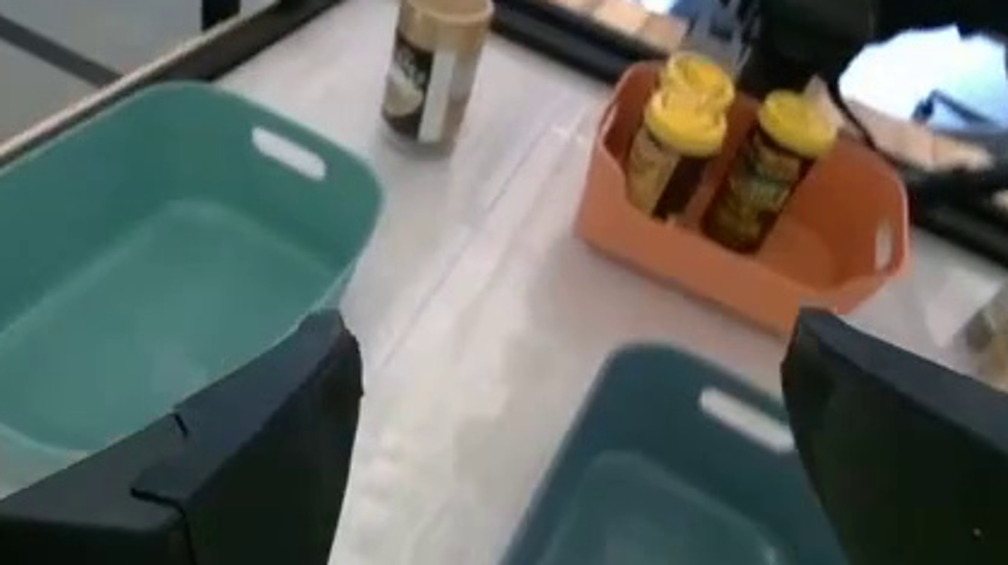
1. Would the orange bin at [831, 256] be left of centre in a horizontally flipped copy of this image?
yes
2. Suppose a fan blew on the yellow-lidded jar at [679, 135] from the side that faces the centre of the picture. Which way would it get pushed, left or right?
right
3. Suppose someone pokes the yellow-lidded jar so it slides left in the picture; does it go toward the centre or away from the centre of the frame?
toward the centre
